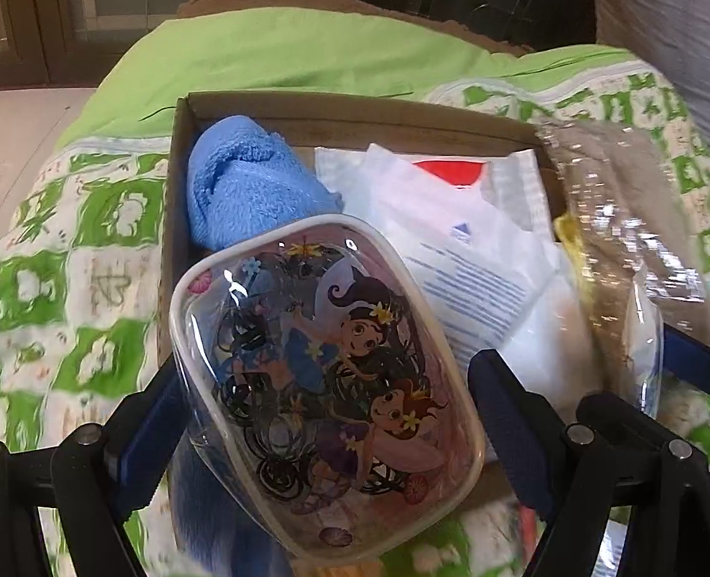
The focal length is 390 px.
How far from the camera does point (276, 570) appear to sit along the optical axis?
10.6 centimetres

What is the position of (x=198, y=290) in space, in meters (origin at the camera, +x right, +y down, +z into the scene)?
(-0.041, 0.001, 0.096)

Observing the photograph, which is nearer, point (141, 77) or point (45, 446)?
point (45, 446)

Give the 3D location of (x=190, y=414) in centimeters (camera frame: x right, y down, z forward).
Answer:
(-4.5, 3.6, 9.7)

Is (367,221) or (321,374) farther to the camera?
(367,221)

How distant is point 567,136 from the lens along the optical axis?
0.649ft

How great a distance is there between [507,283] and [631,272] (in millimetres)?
86

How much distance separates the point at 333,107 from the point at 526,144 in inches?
5.00

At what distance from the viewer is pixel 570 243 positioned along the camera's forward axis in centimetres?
20.9

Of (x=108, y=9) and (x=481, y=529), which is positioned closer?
(x=481, y=529)

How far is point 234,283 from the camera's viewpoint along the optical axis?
9.9 centimetres

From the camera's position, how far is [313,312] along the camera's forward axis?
4.15 inches

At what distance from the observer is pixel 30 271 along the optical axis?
0.142 m

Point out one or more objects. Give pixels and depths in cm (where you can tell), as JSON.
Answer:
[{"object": "cardboard box", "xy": [354, 118], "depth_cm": 20.6}, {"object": "blue towel", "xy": [252, 181], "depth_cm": 14.2}, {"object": "clear cartoon-print pouch", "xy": [316, 378]}, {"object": "green-and-white patterned quilt", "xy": [37, 289], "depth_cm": 14.4}]

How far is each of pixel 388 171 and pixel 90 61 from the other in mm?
1168

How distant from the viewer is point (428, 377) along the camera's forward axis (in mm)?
106

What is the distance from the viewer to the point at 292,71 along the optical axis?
0.847ft
